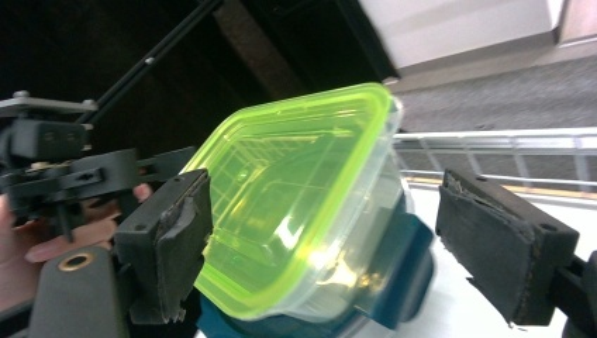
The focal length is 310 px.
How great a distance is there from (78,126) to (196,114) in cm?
104.5

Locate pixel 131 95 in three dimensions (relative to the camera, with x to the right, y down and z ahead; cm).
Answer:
(-57.5, -25.4, 105.3)

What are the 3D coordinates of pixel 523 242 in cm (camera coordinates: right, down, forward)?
(4.7, 1.6, 6.4)

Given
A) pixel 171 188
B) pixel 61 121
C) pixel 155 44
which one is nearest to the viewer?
pixel 171 188

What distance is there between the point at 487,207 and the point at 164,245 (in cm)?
7.7

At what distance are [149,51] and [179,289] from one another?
1216mm

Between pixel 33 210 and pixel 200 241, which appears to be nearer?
pixel 200 241

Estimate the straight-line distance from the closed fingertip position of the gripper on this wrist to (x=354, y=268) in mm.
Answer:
45

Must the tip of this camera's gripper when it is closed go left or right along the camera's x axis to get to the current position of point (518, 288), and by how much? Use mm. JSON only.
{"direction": "right", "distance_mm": 39}

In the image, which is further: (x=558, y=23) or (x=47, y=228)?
(x=558, y=23)

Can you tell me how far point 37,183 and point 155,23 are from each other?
110.6cm

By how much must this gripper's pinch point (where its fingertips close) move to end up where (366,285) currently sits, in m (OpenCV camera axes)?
(0.021, 0.044, 0.021)

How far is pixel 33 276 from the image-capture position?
0.746 feet

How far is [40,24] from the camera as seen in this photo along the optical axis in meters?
0.910

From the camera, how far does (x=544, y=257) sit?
0.061 meters

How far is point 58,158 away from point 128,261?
0.232 m

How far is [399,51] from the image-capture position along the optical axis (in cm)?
169.9

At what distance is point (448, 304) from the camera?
17.0cm

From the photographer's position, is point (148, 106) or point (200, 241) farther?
point (148, 106)

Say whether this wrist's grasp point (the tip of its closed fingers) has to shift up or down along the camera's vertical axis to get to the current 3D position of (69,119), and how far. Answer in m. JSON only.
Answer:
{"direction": "up", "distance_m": 0.048}

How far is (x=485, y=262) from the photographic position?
76 mm

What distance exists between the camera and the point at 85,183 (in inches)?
7.19

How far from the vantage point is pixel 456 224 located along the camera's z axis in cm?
8.8

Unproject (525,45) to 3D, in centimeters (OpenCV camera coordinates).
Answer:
(101.0, -54.5, 134.6)

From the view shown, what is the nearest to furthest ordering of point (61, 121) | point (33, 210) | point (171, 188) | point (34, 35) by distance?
point (171, 188)
point (33, 210)
point (61, 121)
point (34, 35)

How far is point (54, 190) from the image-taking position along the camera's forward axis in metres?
0.195

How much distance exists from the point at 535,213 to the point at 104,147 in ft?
3.903
